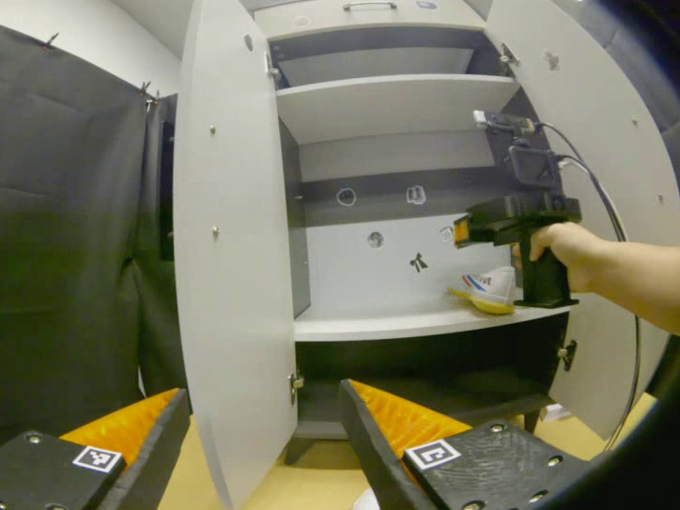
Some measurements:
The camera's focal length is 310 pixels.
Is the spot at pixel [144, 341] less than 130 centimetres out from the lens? Yep.
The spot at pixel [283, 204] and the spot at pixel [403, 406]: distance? Approx. 38.8 centimetres.
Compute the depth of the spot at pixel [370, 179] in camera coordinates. Approx. 67.3 centimetres.
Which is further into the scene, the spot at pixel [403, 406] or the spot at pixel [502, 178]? The spot at pixel [502, 178].
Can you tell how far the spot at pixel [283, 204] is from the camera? Approx. 45.3 centimetres.
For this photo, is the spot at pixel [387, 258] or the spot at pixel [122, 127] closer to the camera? The spot at pixel [387, 258].
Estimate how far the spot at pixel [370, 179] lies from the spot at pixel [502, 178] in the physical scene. Approx. 33.5 centimetres.
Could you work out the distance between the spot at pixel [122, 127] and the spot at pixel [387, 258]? Approx. 112.6 centimetres.
